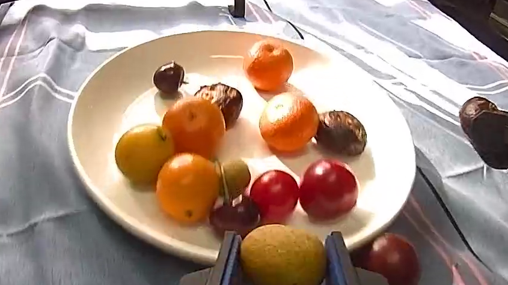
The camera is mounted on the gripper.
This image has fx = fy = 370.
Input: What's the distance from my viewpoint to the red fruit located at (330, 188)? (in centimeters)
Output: 22.0 cm
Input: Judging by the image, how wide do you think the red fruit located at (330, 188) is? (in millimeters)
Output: 36 mm
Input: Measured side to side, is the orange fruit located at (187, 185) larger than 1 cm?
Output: yes
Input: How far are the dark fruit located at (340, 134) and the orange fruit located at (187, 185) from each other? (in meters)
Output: 0.126 m
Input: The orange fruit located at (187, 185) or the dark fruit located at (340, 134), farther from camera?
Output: the dark fruit
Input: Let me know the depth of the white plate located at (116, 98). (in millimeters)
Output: 271 mm
